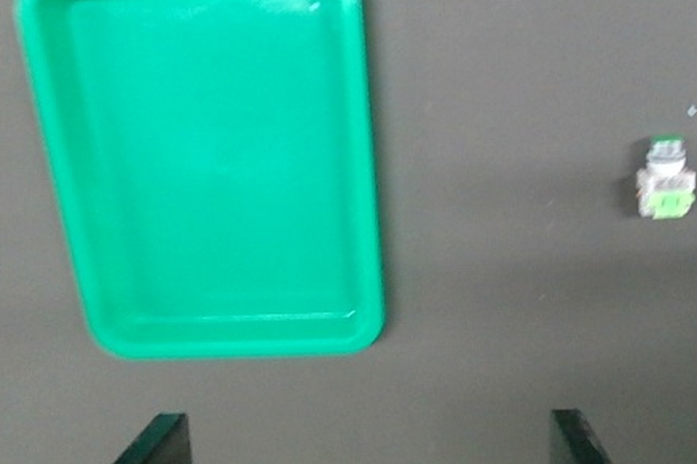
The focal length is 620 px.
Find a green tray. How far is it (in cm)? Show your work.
Position in the image: (214, 147)
Opposite edges: (49, 170), (375, 147)
Apparent size = sqrt((375 - 49)^2 + (170 - 147)^2) = 327 px
Real size: about 27.4 cm
Distance from the camera = focal length * real size / apparent size = 620 * 27.4 / 327 = 52.0 cm
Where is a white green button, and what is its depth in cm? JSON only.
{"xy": [667, 179], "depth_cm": 49.0}
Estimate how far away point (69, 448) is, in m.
0.63
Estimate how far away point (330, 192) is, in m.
0.53
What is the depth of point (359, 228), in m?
0.52
